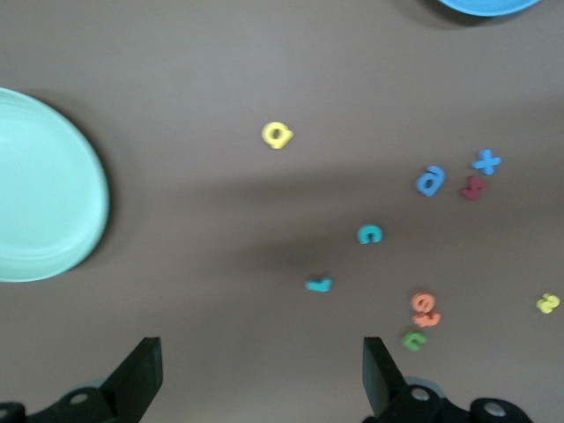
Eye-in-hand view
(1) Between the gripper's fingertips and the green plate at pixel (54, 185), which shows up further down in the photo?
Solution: The gripper's fingertips.
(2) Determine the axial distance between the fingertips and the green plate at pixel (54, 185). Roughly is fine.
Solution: Roughly 20 cm.
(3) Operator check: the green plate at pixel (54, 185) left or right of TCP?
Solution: Left.
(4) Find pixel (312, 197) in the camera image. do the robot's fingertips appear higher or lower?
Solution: Lower.
